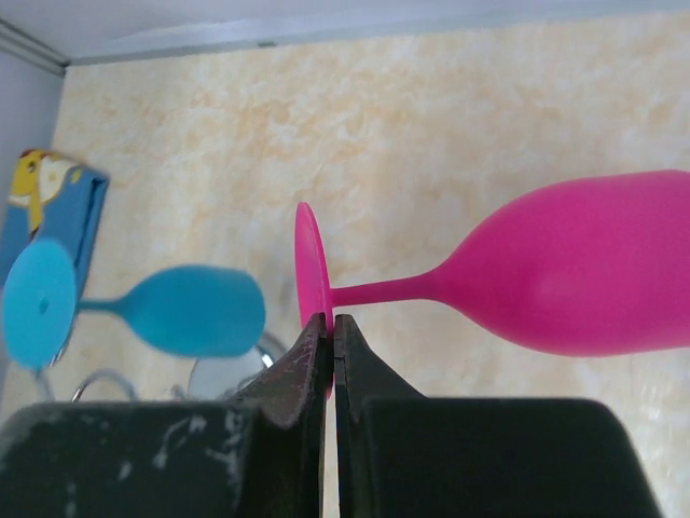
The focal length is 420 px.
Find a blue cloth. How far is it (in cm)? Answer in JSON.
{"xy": [72, 215], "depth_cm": 61.2}
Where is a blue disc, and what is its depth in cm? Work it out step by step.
Position in the image: (39, 291)
Endpoints: (39, 241), (39, 367)
Size in pixels = 367 - 241 = 126 px
Physical size ≈ 7.3 cm
Distance from the camera = focal length × physical size / size in pixels = 420 × 7.3 / 126 = 24.3 cm
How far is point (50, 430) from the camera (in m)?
0.03
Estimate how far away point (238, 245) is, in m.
0.49
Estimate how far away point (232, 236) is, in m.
0.49
